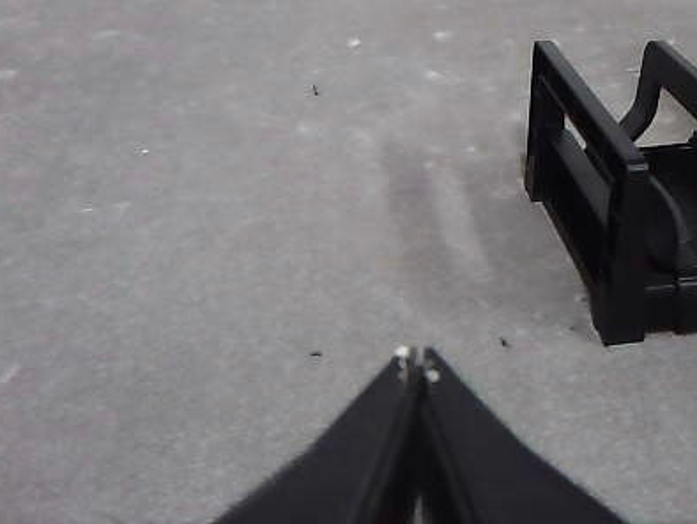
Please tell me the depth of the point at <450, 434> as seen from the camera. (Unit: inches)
3.9in.

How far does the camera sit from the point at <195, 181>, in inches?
About 16.7in.

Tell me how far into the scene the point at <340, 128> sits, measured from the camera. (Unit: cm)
46.6cm or so.

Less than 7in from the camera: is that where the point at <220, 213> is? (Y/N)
N.

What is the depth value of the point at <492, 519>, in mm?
Roughly 80mm from the viewpoint.

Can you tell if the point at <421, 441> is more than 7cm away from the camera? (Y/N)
Y.

